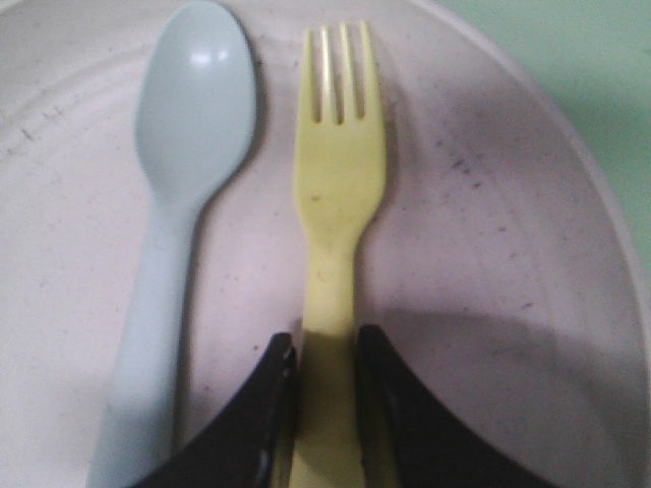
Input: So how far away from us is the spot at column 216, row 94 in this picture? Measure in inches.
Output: 5.1 inches
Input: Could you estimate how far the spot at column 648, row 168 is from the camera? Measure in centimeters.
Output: 13.8 centimeters
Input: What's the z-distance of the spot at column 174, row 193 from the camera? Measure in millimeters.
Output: 131 millimeters
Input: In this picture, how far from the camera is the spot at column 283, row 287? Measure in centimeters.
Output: 13.1 centimeters
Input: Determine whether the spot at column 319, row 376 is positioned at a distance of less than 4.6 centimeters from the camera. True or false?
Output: false
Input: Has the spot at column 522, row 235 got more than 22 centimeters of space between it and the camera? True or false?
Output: false
